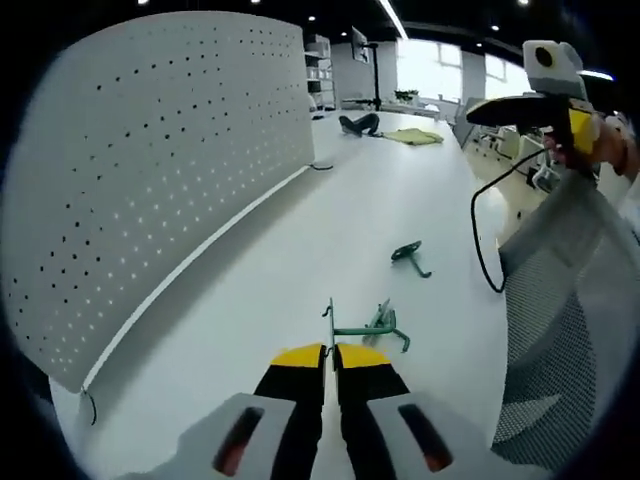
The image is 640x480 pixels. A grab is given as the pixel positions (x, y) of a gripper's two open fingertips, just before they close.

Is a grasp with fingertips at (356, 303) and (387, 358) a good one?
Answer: Yes

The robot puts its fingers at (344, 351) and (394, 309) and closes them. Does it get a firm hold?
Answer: No

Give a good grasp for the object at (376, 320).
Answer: [[362, 307], [394, 347]]

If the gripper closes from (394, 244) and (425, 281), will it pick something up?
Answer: Yes

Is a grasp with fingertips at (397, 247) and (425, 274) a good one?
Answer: Yes

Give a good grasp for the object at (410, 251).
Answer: [[403, 240], [413, 280]]

